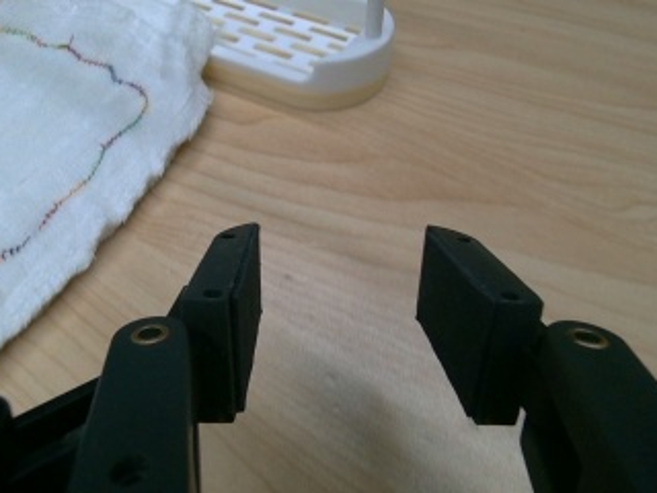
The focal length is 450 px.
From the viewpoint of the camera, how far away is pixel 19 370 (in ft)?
0.97

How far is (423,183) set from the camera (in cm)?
40.9

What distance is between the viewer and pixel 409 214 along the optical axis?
389 mm

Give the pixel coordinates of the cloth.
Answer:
(15, 175)

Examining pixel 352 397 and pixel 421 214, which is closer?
pixel 352 397

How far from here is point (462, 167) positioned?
42.3 centimetres

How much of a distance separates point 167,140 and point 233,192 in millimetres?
82

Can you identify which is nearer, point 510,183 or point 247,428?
point 247,428

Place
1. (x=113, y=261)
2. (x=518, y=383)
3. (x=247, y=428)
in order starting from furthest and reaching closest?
(x=113, y=261)
(x=247, y=428)
(x=518, y=383)

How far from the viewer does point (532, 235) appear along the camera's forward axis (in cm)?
37.8

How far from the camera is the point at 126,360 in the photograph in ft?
0.28

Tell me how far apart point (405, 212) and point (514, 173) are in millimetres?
115

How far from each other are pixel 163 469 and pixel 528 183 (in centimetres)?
41.3

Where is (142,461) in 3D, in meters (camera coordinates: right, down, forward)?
(-0.028, 0.032, 0.064)

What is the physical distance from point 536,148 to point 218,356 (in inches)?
16.24

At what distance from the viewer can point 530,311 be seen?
12.8 centimetres

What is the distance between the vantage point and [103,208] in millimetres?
367

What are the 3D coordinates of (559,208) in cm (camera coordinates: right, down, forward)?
(19.9, -3.3, 39.5)

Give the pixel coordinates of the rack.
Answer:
(302,52)
